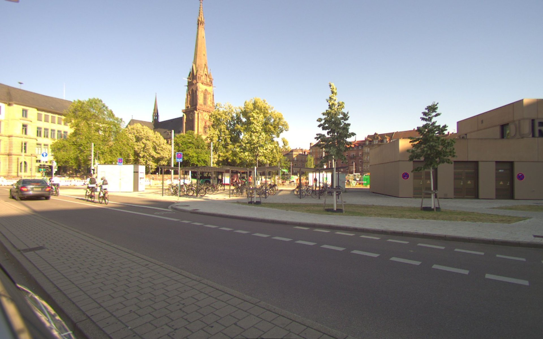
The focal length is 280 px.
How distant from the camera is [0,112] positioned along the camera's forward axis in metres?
68.1

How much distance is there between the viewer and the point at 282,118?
2570 inches

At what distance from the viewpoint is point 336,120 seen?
13.1 m

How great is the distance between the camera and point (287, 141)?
70819 millimetres

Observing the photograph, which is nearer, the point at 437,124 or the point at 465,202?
the point at 437,124

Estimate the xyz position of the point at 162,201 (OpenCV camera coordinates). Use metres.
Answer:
(-6.80, 2.10, 18.30)

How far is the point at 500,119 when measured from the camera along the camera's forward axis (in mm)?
23897

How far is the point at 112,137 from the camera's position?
230 ft

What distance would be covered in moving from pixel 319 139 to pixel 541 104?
1977 centimetres

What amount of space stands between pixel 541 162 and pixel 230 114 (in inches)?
2421

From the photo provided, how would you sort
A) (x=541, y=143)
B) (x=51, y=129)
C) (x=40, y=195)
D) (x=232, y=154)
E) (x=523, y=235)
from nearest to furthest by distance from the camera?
(x=523, y=235)
(x=40, y=195)
(x=541, y=143)
(x=232, y=154)
(x=51, y=129)

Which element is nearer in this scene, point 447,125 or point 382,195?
point 447,125

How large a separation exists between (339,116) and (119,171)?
80.6ft

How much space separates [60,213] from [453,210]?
1932 cm

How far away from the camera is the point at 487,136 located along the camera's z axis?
25523 mm

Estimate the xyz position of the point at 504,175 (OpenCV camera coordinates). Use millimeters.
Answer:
(18192, 470, 21590)

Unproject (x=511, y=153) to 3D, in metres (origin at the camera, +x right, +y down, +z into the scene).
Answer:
(18.44, -1.08, 21.31)

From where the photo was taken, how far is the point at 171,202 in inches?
678

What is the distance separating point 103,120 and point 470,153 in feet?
244

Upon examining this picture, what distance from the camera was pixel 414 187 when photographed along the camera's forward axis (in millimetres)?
22080

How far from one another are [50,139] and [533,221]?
98.0 m

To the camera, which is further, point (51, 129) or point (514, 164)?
point (51, 129)

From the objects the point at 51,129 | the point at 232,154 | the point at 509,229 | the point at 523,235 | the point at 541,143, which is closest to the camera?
the point at 523,235
